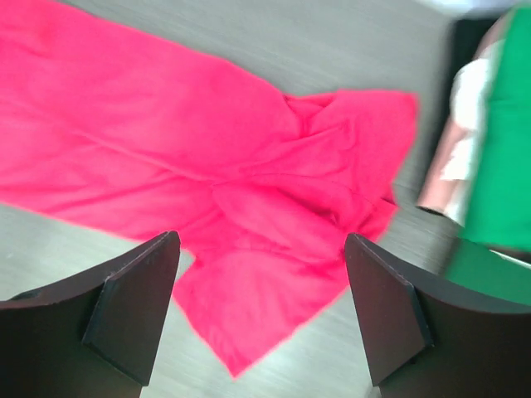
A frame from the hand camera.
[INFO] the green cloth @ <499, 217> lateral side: right
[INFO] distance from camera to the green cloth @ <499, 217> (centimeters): 30
